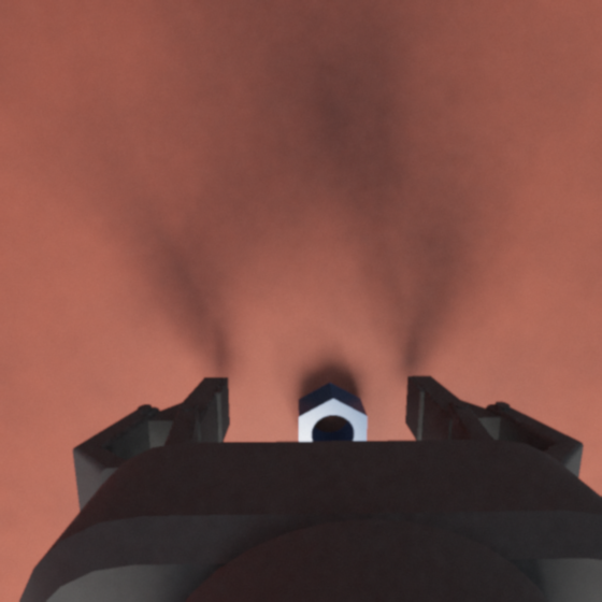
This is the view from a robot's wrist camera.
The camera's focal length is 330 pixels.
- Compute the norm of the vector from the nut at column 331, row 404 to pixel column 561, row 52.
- Approximately 0.180 m.
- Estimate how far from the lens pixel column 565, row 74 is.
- Depth: 0.141 m.
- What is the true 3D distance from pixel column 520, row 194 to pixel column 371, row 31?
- ~0.095 m
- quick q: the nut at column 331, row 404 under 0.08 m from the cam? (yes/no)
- no
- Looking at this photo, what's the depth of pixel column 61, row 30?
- Somewhere near 0.135 m.
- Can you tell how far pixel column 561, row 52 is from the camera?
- 0.139 m, roughly.
